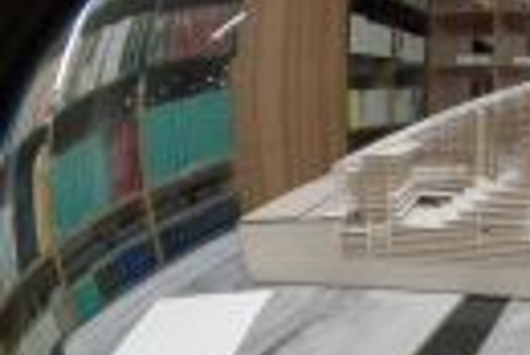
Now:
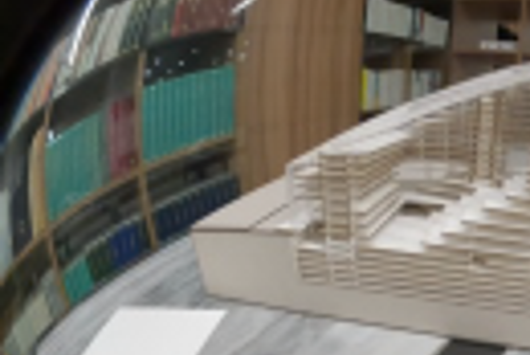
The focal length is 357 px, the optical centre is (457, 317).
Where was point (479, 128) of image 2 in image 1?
[475, 135]
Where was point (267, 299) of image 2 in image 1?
[309, 278]
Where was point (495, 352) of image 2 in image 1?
[500, 304]
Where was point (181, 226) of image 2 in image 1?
[186, 244]
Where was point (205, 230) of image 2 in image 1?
[255, 222]
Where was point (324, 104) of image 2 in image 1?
[314, 124]
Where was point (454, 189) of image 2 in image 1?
[458, 184]
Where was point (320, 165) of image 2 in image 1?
[361, 164]
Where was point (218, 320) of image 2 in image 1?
[266, 297]
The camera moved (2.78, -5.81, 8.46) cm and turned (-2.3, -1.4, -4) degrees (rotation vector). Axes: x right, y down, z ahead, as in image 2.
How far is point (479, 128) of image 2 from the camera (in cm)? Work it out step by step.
Same point in image 1: (475, 135)
Lens distortion: too large to triangulate
Depth by eye: about 31.6 cm
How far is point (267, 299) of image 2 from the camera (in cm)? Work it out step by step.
Same point in image 1: (309, 278)
Lens distortion: too large to triangulate
Depth by eye: about 32.6 cm
